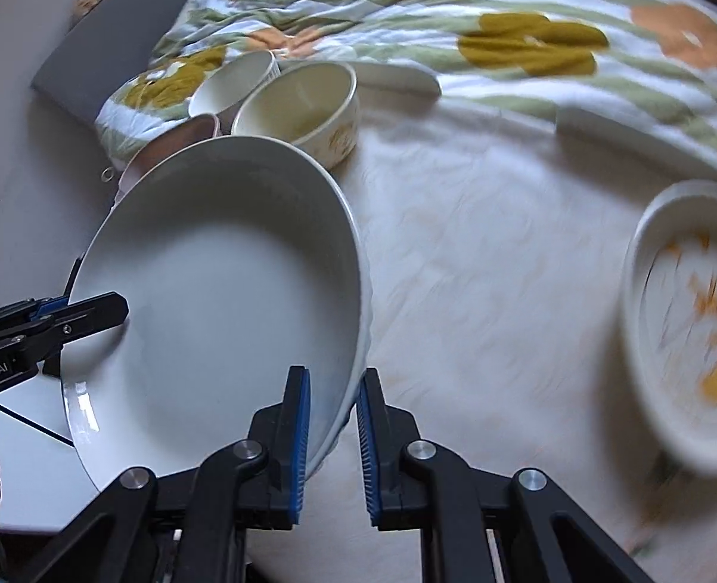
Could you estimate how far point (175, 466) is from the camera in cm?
12.8

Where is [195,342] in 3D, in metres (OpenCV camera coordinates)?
(-0.069, 0.022, 0.145)

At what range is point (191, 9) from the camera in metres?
0.78

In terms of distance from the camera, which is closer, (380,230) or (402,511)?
(402,511)

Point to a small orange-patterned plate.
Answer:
(710, 327)

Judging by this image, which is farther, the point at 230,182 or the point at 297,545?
the point at 297,545

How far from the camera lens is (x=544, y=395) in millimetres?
171

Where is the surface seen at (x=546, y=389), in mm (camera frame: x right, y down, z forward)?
(101, 52, 172)

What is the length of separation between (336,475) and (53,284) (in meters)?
1.30

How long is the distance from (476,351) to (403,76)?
221mm

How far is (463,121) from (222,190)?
188mm

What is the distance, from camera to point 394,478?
2.77 inches

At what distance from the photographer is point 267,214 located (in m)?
0.15

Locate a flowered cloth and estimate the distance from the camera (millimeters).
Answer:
[508, 29], 498 millimeters

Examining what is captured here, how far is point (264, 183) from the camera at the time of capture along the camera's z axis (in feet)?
0.50

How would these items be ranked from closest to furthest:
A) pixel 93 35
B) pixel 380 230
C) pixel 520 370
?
pixel 520 370 → pixel 380 230 → pixel 93 35

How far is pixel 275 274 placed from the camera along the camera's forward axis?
5.68 inches

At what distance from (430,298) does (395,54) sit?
57.2 centimetres

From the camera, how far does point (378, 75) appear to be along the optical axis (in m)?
0.28
